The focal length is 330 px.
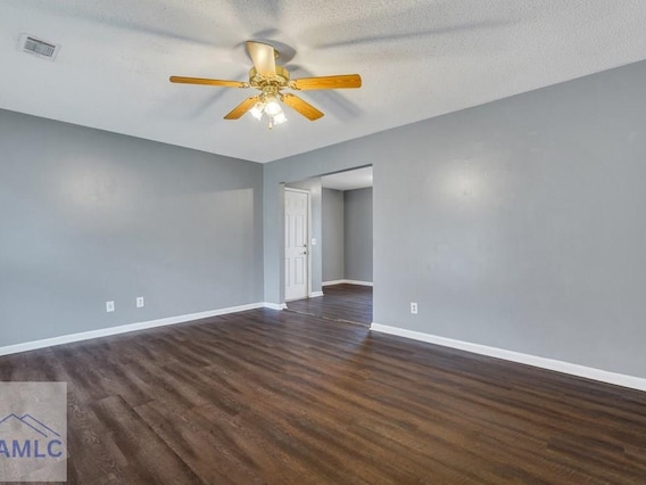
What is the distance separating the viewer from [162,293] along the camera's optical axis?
4584 millimetres

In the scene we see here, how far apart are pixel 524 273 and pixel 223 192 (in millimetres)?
4275

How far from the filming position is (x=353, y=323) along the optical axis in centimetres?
458

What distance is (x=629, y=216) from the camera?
2537 millimetres

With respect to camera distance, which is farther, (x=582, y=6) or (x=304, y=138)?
(x=304, y=138)

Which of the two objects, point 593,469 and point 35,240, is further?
point 35,240

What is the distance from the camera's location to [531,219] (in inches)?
118

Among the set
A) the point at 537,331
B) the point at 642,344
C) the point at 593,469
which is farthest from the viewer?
the point at 537,331

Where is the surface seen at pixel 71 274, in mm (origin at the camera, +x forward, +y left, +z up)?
(3841, 2922, -377)

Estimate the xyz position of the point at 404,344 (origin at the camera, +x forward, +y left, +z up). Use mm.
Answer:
(3653, -915, -1142)

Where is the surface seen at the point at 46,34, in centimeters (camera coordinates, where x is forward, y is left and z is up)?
(220, 184, 138)

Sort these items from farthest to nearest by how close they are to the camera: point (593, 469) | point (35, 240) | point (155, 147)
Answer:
point (155, 147) → point (35, 240) → point (593, 469)

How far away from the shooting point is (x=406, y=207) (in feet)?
12.8

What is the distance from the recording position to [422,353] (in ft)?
11.0

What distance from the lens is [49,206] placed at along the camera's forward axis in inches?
146

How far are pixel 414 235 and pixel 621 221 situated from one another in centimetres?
181

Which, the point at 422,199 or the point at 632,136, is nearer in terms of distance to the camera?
the point at 632,136

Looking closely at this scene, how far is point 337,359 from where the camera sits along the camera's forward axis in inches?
126

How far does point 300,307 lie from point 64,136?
397cm

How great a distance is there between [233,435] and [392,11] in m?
2.73

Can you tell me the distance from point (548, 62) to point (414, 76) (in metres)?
1.00

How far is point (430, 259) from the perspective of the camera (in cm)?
370

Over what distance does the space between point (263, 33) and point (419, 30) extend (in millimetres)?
1026
